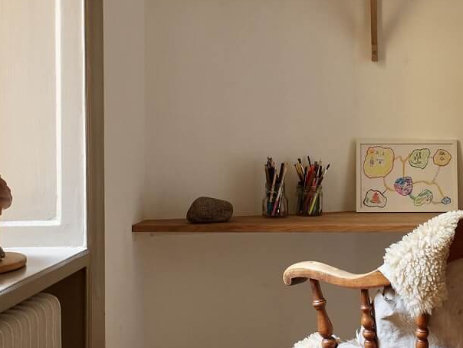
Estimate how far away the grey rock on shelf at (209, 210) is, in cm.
290.8
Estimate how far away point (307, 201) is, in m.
3.064
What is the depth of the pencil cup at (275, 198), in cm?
303.9
